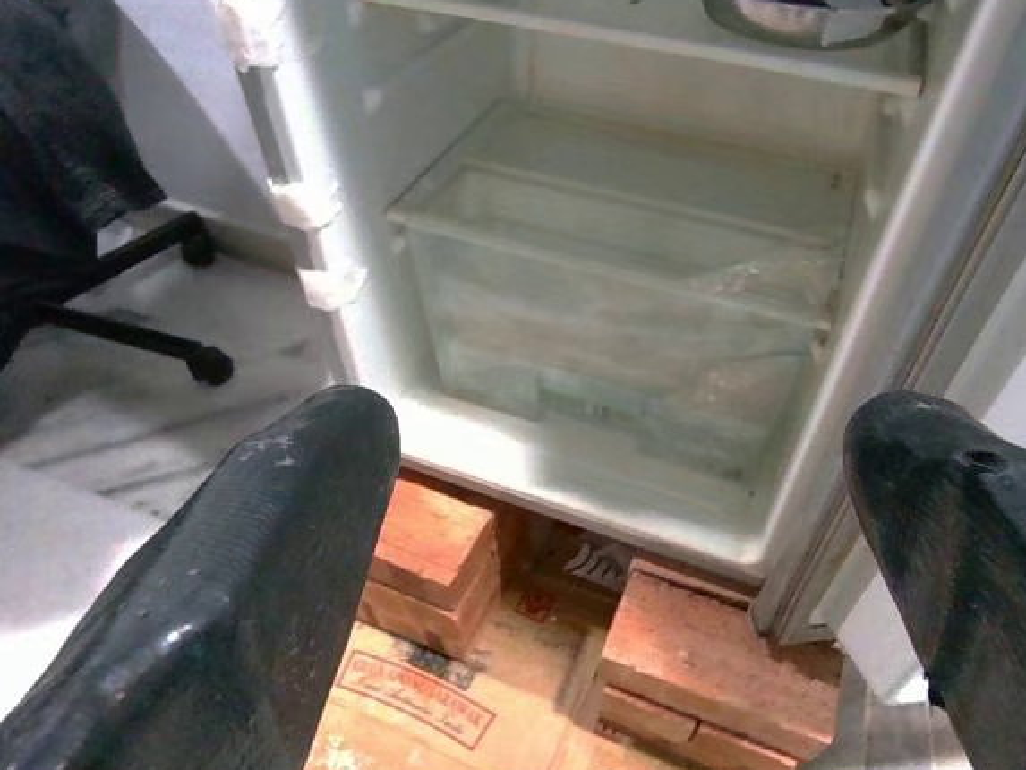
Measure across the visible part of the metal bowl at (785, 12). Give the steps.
Actual size ≈ 12.0 cm
Edge pixels: (709, 15), (920, 9)
Size in the image = √((920 − 709)² + (15 − 9)²) = 211 px
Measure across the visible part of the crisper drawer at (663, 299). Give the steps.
Actual size ≈ 36.5 cm
Edge pixels: (391, 217), (811, 344)
Size in the image = √((811 − 391)² + (344 − 217)²) = 439 px
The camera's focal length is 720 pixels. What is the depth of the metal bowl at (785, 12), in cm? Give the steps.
Depth = focal length × actual size ÷ size in the image = 720 × 12.0 ÷ 211 = 40.9 cm
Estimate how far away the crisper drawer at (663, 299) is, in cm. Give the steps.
Depth = focal length × actual size ÷ size in the image = 720 × 36.5 ÷ 439 = 59.9 cm
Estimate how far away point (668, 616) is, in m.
0.661
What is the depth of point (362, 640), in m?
0.822
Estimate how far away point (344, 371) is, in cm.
65.4
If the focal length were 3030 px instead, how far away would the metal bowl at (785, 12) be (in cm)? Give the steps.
Depth = focal length × actual size ÷ size in the image = 3030 × 12.0 ÷ 211 = 172.3 cm
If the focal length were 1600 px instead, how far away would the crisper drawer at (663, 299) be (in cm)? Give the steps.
Depth = focal length × actual size ÷ size in the image = 1600 × 36.5 ÷ 439 = 133.0 cm
